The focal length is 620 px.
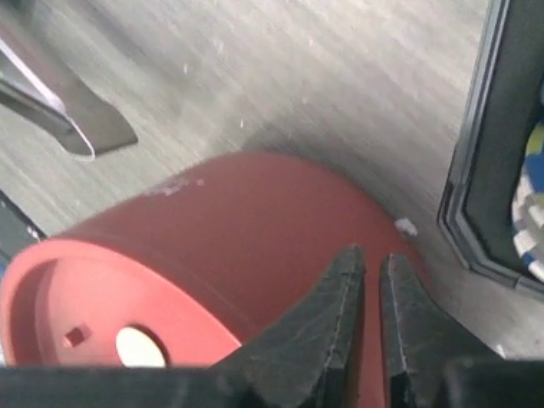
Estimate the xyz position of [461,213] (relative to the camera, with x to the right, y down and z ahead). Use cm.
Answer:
(5.2, 0.3, 16.6)

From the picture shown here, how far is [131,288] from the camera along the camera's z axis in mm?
198

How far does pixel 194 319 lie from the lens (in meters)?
0.18

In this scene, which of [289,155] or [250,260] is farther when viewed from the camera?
[289,155]

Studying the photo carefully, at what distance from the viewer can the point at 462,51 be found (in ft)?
0.65

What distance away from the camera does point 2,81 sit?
29.9cm

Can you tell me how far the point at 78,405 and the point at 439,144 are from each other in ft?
0.65

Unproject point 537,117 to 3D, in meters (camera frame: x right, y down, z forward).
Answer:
(0.066, -0.022, 0.146)

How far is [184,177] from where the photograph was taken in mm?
230

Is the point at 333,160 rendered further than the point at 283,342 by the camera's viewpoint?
Yes

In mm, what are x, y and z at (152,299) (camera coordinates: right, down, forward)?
(-34, 28, 194)

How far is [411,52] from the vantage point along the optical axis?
0.21 m

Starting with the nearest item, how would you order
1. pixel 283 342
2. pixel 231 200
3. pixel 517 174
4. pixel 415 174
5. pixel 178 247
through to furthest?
1. pixel 283 342
2. pixel 517 174
3. pixel 178 247
4. pixel 231 200
5. pixel 415 174

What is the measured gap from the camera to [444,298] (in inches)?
9.64

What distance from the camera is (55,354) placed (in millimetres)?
250

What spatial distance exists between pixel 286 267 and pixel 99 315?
69 mm

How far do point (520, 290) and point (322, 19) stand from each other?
0.399 feet

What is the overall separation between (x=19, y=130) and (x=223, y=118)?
0.505 ft

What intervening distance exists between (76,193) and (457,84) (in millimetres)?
237

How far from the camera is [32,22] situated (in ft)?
1.07

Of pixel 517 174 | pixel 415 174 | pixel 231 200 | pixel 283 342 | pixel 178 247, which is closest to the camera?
pixel 283 342

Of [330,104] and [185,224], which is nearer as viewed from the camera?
[185,224]

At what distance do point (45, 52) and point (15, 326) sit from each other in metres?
0.11
